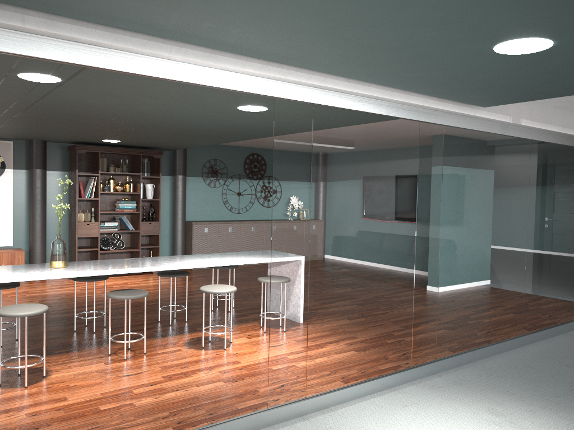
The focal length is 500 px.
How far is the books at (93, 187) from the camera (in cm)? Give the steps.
Opposite edges: (96, 177), (92, 198)
Physical size ~ 33.0 cm
Size in pixels = sqrt((96 - 92)**2 + (198 - 177)**2) = 21 px
Distance = focal length * physical size / size in pixels = 500 * 33.0 / 21 = 785.7 cm
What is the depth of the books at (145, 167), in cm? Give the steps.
Opposite edges: (145, 158), (145, 176)
Physical size ~ 29.5 cm
Size in pixels = 176 - 158 = 18 px
Distance = focal length * physical size / size in pixels = 500 * 29.5 / 18 = 819.4 cm
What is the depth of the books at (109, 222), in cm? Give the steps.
Opposite edges: (100, 222), (117, 222)
Physical size ~ 26.4 cm
Size in pixels = 117 - 100 = 17 px
Distance = focal length * physical size / size in pixels = 500 * 26.4 / 17 = 776.5 cm
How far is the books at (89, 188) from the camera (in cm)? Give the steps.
Opposite edges: (91, 177), (86, 198)
Physical size ~ 32.6 cm
Size in pixels = sqrt((91 - 86)**2 + (198 - 177)**2) = 22 px
Distance = focal length * physical size / size in pixels = 500 * 32.6 / 22 = 740.9 cm
